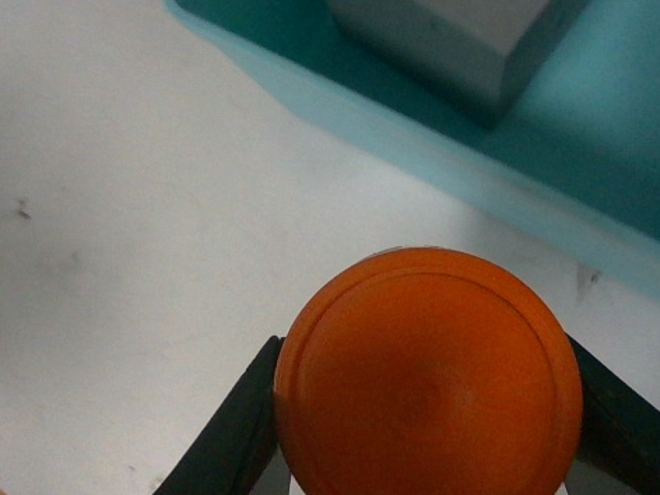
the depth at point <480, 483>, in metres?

It's about 0.084 metres away.

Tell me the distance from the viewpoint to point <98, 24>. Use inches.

Looks like 11.4 inches.

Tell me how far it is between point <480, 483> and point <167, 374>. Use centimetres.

They're about 20.2 centimetres apart.

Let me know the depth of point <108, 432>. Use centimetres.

The depth is 26.2 centimetres.

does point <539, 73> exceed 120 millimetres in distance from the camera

yes

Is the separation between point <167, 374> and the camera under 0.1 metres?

no

